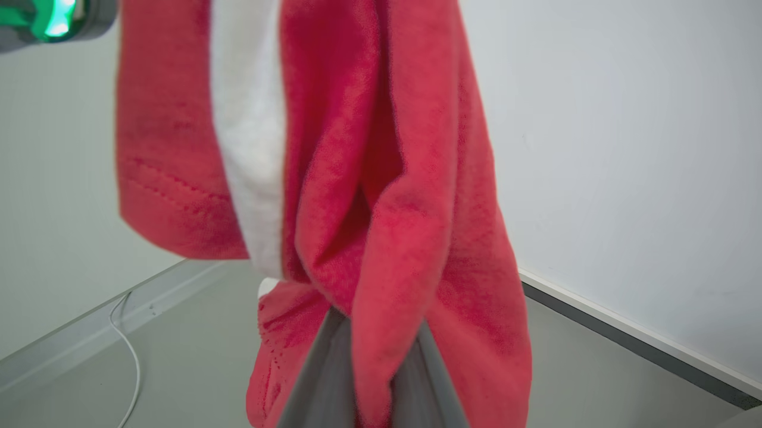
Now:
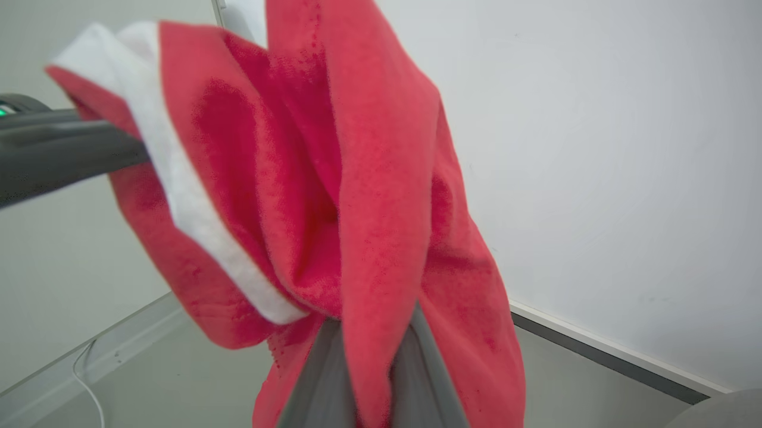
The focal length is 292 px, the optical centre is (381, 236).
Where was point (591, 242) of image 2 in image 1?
[649, 226]
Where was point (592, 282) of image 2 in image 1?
[642, 269]
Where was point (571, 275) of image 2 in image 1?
[620, 260]
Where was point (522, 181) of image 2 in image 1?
[581, 155]
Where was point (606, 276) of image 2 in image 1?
[660, 263]
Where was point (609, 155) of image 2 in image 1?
[686, 131]
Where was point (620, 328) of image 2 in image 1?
[666, 319]
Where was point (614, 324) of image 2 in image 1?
[660, 315]
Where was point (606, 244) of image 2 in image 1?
[666, 229]
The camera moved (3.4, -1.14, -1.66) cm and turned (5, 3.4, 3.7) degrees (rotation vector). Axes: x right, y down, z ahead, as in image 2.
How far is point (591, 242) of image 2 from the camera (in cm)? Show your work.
Match in image 1: (649, 226)
Lens distortion: too large to triangulate
Depth by eye ≈ 43.4 cm
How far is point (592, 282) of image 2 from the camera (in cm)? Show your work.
Match in image 1: (642, 269)
Lens distortion: too large to triangulate
Depth by eye ≈ 46.0 cm
